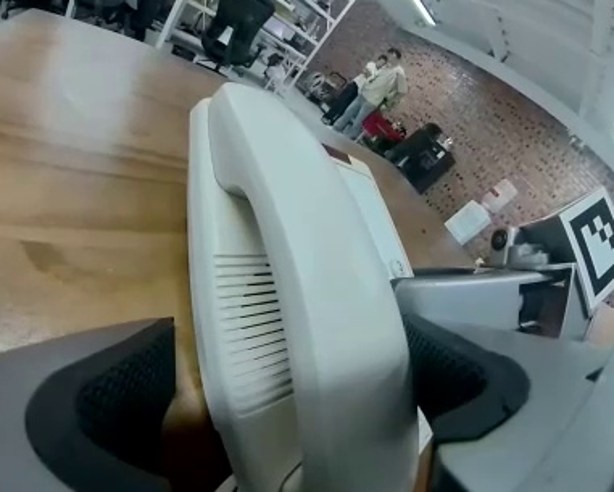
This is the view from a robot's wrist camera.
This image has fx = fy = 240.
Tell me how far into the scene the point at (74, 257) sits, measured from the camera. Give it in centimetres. 9.0 cm.
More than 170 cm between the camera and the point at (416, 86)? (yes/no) yes
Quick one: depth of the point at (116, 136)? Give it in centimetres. Around 13.9 cm.
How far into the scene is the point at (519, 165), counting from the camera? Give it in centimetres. The point at (519, 165) sits about 244.0 cm away.
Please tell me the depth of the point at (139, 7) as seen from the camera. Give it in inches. That's 38.8 in.
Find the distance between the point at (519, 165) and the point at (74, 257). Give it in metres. They're about 3.801 m apart.
